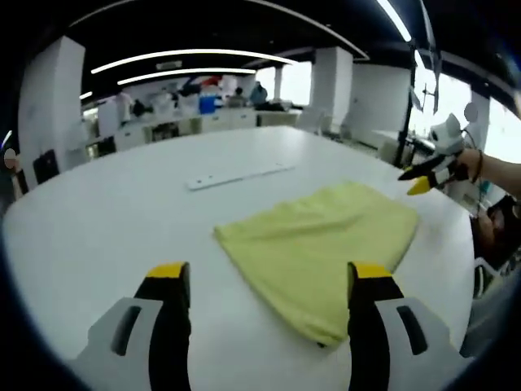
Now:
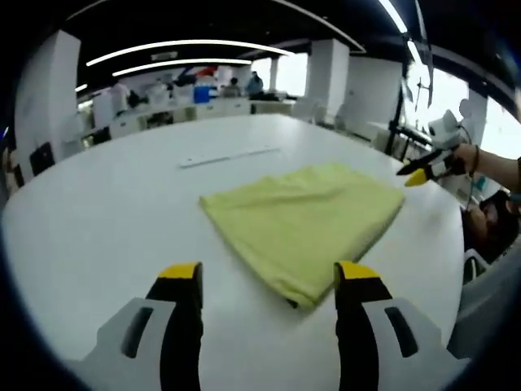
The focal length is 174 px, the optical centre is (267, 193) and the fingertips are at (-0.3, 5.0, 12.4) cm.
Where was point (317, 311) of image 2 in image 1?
[340, 348]
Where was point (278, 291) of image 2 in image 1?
[305, 334]
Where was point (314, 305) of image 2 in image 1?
[338, 342]
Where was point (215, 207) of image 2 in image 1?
[231, 240]
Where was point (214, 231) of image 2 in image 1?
[232, 267]
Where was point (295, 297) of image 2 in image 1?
[323, 339]
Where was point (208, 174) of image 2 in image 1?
[220, 199]
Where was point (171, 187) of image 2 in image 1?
[180, 213]
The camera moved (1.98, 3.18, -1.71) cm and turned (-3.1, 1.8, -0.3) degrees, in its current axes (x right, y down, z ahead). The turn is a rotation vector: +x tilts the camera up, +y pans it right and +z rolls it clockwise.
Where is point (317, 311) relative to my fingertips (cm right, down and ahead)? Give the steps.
Match in image 1: (340, 348)
Lens distortion: too large to triangulate
Depth by eye ≈ 13.4 cm
Right of the camera ≈ 4.9 cm
Down from the camera ≈ 11.4 cm
Offset = (right, down, depth) - fingertips = (4.9, 11.4, 13.4) - (-0.3, 5.0, 12.4) = (5.2, 6.4, 1.0) cm
Between the fingers? no
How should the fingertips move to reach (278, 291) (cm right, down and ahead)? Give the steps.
Match in image 1: (305, 334)
Lens distortion: too large to triangulate
Depth by eye ≈ 13.9 cm
Right of the camera ≈ 1.0 cm
Down from the camera ≈ 8.8 cm
Offset = (right, down, depth) - fingertips = (1.0, 8.8, 13.9) - (-0.3, 5.0, 12.4) = (1.3, 3.8, 1.5) cm
Between the fingers? no
